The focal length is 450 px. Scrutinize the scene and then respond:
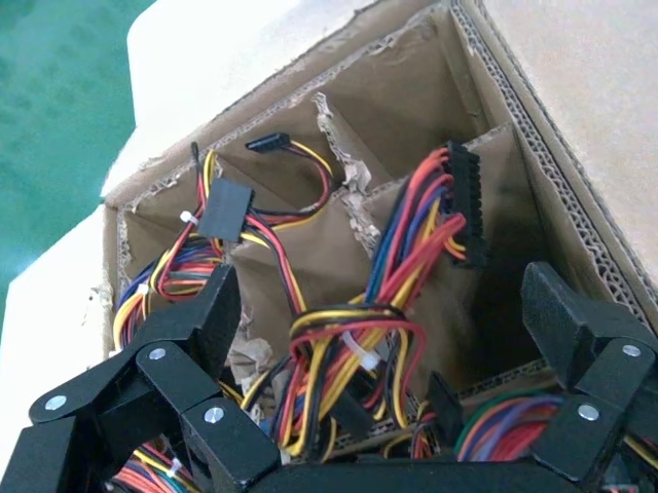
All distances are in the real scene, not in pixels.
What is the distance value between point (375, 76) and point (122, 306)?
19.4 cm

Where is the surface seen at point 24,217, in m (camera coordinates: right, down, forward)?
(-1.309, -0.126, 1.980)

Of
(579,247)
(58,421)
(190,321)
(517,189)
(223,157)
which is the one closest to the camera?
(58,421)

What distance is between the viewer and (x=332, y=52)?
0.804 feet

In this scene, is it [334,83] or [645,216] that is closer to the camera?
[645,216]

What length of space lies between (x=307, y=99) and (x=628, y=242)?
0.593 ft

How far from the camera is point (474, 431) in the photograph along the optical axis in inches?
5.66

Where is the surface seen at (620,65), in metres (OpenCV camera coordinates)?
(0.115, -0.072, 0.170)

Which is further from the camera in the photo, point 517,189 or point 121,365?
point 517,189

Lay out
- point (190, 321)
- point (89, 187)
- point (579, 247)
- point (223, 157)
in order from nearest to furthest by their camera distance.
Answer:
point (190, 321)
point (579, 247)
point (223, 157)
point (89, 187)

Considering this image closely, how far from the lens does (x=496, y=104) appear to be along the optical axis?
0.21 m

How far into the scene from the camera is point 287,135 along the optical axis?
0.891ft

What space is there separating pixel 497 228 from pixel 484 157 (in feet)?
0.19

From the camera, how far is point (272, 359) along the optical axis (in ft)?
0.80

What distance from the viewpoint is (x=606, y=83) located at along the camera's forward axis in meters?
0.17

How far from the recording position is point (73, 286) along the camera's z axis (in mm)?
308

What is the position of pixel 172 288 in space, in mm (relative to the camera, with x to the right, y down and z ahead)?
(-88, 24, 256)

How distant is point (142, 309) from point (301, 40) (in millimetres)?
176

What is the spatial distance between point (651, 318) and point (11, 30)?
318.2 cm

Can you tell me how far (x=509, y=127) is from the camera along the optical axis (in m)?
0.19

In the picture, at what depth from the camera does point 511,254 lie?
10.46 inches

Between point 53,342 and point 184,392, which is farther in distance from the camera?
point 53,342

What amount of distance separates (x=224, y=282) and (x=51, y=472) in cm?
7.5
